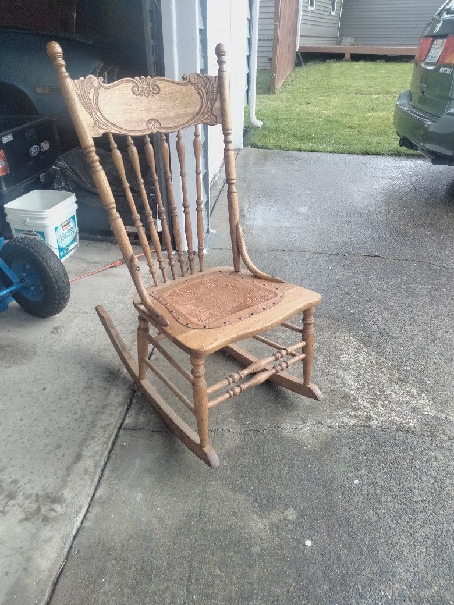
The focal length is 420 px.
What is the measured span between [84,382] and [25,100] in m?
2.39

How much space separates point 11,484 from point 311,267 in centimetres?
200

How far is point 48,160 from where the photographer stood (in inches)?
124

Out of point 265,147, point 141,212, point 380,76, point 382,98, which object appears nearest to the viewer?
point 141,212

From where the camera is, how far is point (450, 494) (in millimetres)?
1396

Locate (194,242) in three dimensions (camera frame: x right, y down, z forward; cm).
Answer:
(-21, -39, 275)

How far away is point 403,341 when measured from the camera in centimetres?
209

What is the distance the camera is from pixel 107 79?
2941mm

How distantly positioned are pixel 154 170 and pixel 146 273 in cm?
112

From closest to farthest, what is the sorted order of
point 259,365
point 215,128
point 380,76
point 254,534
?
point 254,534
point 259,365
point 215,128
point 380,76

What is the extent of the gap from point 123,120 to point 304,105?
6031 mm

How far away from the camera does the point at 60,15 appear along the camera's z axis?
312 cm

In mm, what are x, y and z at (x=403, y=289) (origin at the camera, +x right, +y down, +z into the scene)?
(1044, -78, 2506)

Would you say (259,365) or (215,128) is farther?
(215,128)

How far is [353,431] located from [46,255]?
5.28 ft

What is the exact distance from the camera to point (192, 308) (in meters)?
1.46

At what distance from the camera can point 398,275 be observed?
264 centimetres

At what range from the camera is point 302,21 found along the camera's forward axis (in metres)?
10.5

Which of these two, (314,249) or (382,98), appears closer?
(314,249)

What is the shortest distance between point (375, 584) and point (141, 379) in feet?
3.48

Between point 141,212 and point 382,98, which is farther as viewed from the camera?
point 382,98

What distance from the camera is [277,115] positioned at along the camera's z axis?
613cm

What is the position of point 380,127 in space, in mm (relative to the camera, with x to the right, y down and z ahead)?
(2040, -2334, 5621)
